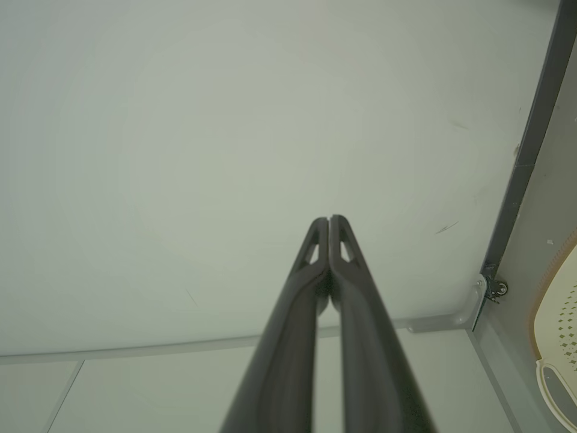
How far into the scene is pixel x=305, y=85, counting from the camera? 48.6 cm.
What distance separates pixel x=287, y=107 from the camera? 50.9 cm.
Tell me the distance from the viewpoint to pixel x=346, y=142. 54.5 cm.
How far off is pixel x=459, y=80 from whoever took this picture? 47.5 cm.
